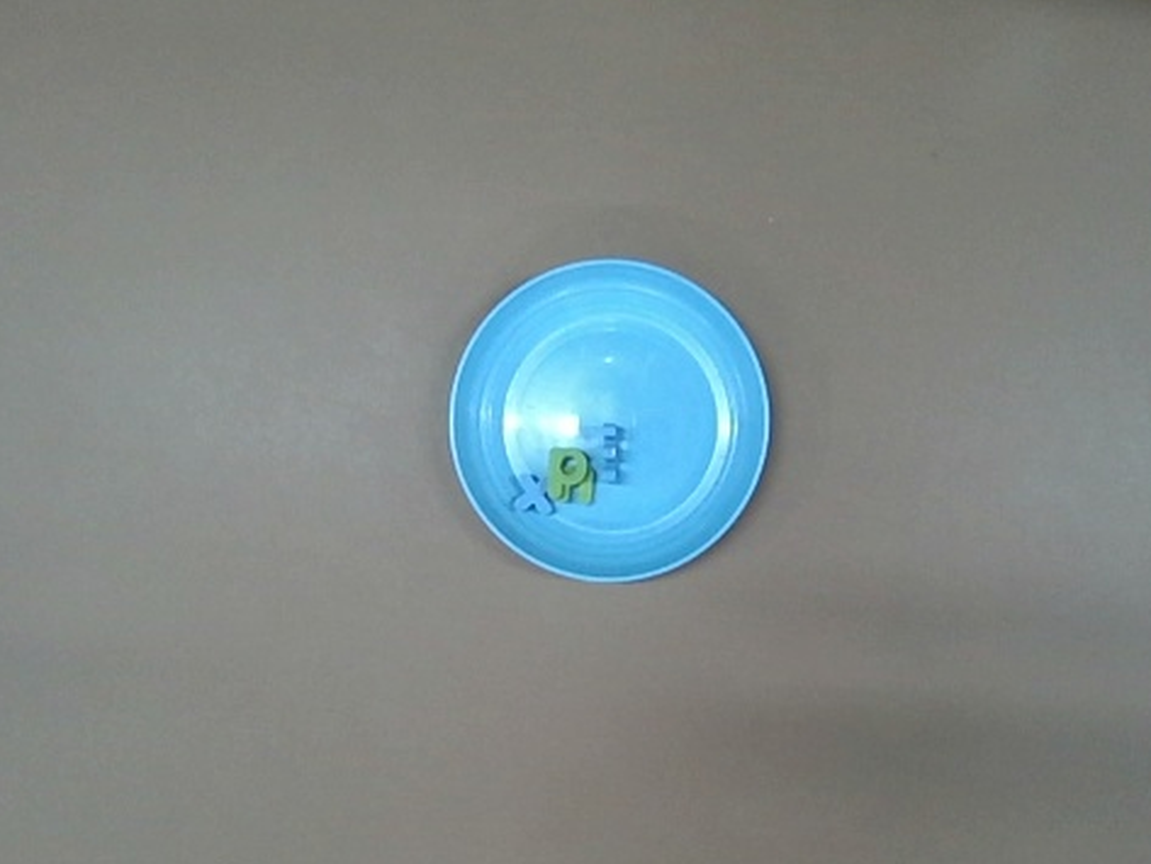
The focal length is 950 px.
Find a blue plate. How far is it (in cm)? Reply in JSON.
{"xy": [612, 410], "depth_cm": 60.3}
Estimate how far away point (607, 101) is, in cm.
59.2
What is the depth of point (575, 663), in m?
0.62
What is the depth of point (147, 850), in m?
0.64
